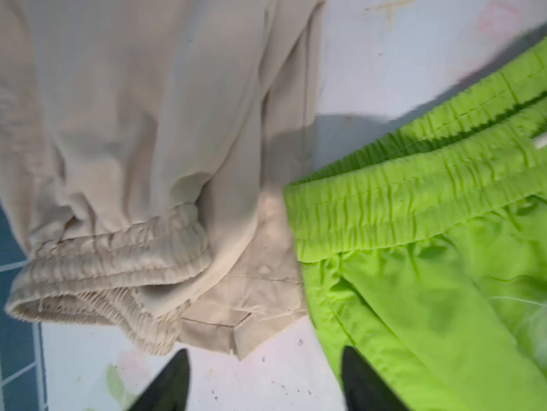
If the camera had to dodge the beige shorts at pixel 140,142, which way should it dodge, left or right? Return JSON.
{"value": "right"}

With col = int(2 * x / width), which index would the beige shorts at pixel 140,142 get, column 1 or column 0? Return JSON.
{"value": "column 0"}

